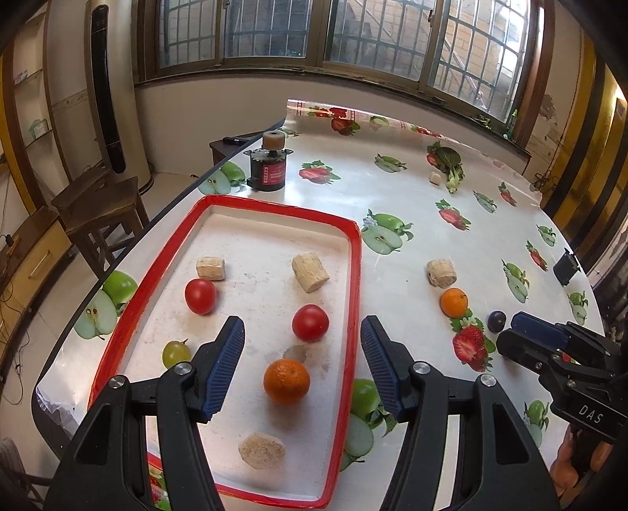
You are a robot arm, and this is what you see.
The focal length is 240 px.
Q1. how wide would u say the red tomato at column 310, row 322 is
Measure in cm. Just the number.
A1. 3.2

Q2. ok so the red tomato at column 310, row 322 and the red-rimmed tray at column 258, row 236, which one is further away from the camera in this shot
A2. red-rimmed tray

